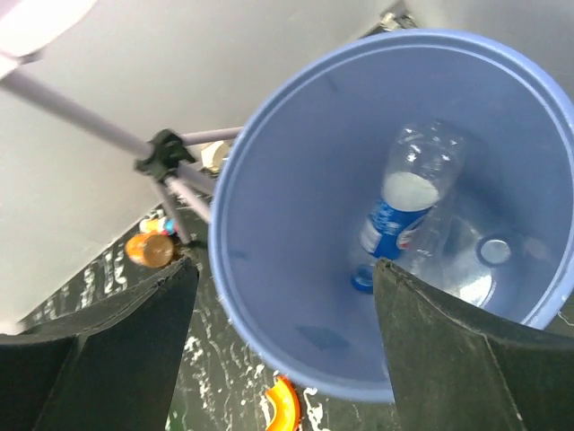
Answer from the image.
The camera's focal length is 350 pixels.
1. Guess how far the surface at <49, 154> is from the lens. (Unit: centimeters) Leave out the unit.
59.5
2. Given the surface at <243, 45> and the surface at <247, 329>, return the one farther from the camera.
surface at <243, 45>
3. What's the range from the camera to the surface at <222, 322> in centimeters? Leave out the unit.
59.0
